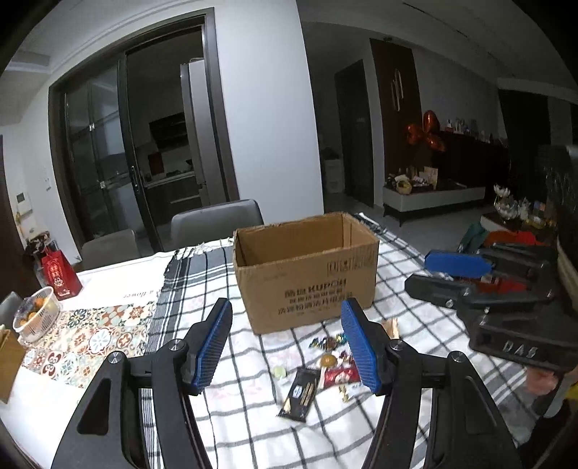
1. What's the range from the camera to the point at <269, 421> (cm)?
23.4 cm.
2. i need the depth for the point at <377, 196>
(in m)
2.755 m.
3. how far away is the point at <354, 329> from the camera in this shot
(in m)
0.095 m.
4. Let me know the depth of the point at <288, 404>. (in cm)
25.1 cm.
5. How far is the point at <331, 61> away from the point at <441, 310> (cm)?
373.6 cm.
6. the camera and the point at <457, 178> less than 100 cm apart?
No.
